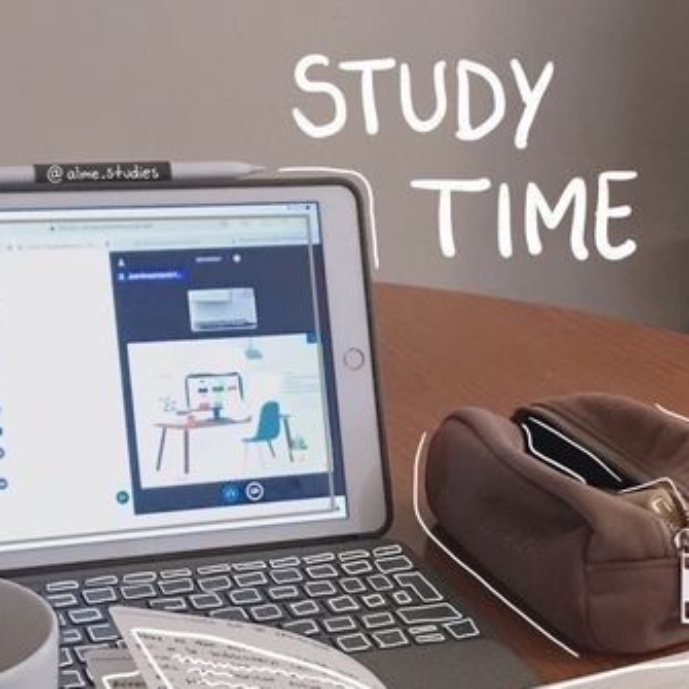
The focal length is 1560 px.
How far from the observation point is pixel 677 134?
2102 millimetres

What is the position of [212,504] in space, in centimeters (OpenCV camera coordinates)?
(-7, 8, 79)

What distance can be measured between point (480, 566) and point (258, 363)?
0.51 ft

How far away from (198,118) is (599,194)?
55 cm

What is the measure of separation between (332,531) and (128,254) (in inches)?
6.9

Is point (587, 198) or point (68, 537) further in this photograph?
point (587, 198)

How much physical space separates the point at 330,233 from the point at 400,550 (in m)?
0.17

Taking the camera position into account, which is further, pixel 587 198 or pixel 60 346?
pixel 587 198

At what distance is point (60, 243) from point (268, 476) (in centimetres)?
16

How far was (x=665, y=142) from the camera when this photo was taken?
210 cm

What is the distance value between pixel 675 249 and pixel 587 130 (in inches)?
8.8

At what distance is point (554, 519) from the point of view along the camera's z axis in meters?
0.73

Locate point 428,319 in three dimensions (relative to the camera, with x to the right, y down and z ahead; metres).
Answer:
(0.07, -0.02, 1.27)

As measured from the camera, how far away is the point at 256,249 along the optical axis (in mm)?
815

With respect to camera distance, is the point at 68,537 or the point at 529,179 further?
the point at 529,179

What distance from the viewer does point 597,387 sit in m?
1.10

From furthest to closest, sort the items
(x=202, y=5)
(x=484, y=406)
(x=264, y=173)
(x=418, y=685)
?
1. (x=202, y=5)
2. (x=484, y=406)
3. (x=264, y=173)
4. (x=418, y=685)

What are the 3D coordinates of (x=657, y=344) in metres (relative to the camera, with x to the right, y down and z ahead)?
(0.24, 0.00, 1.23)

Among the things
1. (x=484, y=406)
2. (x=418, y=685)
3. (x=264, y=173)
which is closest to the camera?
(x=418, y=685)

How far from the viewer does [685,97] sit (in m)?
2.09

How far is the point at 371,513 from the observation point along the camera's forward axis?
0.81 metres

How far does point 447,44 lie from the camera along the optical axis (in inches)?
77.4

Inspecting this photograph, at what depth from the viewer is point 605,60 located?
204cm
